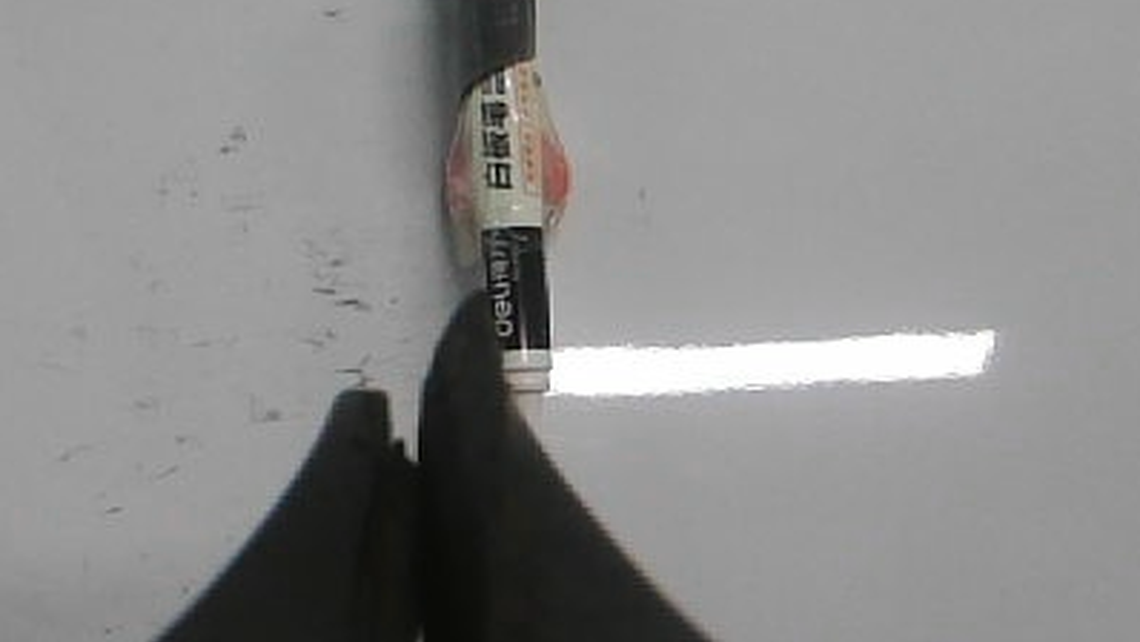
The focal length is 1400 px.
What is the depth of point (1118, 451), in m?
0.33
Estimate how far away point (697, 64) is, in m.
0.35
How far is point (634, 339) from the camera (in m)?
0.34
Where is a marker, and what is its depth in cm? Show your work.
Location: (505, 161)
Endpoints: (453, 143), (559, 143)
Size in the image = 559 - 453 = 106 px
Actual size ≈ 2.5 cm
Distance = focal length * actual size / size in the image = 1400 * 2.5 / 106 = 33.0 cm
